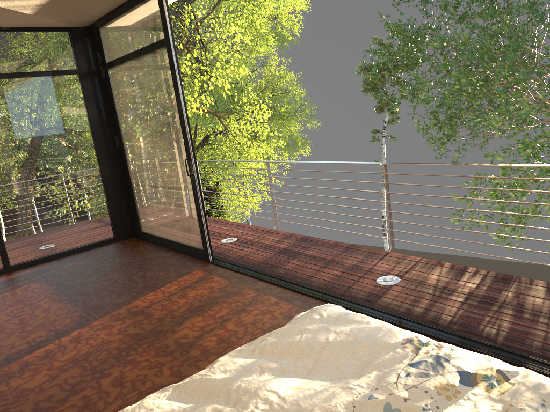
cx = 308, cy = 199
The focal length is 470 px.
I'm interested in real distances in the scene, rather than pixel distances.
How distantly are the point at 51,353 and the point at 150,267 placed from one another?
1564 mm

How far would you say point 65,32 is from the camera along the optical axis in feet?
17.1

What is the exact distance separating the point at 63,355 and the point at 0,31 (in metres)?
3.62

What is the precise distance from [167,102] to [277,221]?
1800 millimetres

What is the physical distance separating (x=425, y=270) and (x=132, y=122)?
134 inches

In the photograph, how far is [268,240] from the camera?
4905mm

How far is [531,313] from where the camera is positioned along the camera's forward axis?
8.95ft

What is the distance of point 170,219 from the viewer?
4910mm

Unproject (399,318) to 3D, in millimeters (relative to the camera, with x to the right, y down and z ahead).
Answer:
(551, 727, 2873)

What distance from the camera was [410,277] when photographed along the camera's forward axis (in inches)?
137

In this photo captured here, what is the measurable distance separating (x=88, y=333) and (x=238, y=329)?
109 centimetres

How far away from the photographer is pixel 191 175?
4.30 m

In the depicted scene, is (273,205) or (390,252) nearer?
(390,252)

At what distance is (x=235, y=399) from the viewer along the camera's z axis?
50.4 inches

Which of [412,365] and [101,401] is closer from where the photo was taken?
[412,365]

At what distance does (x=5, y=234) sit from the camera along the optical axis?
497 cm

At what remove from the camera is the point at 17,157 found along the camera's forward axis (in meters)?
5.00

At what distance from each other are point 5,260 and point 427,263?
14.1ft

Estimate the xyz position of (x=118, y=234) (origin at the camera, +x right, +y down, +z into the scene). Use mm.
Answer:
(-2291, 427, 5744)

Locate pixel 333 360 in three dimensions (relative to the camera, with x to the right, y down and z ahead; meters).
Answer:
(0.08, 0.50, 1.46)

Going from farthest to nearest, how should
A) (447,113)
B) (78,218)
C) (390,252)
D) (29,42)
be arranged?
1. (447,113)
2. (78,218)
3. (29,42)
4. (390,252)

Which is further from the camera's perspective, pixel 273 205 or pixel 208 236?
pixel 273 205

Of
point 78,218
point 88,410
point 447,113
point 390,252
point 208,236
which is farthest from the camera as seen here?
point 447,113
